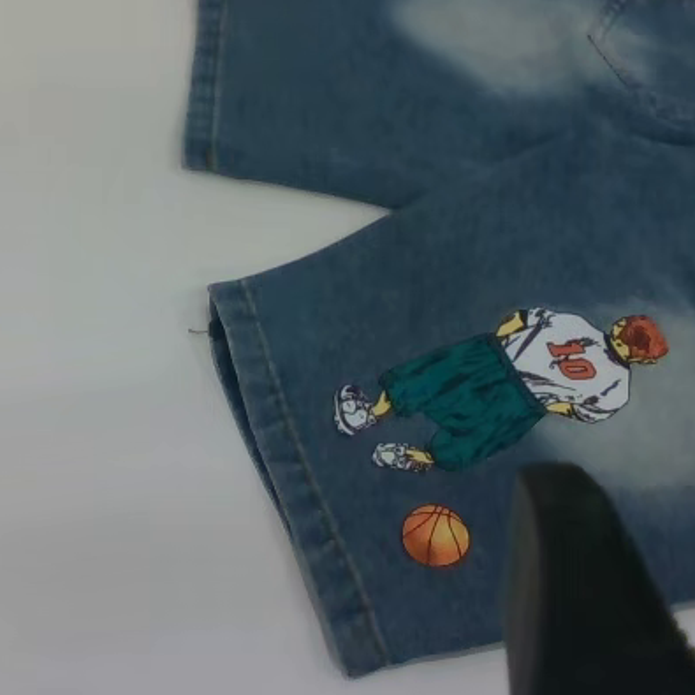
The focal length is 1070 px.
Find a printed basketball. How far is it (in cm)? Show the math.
Position in the image: (437, 535)
Edges: (402, 535), (468, 535)
Apparent size = 468 − 402 = 66 px
True size ≈ 2.8 cm
Depth = focal length × true size ÷ apparent size = 1070 × 2.8 ÷ 66 = 45.4 cm
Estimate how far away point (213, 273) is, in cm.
52.8
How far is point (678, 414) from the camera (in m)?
0.500
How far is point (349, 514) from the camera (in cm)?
45.7
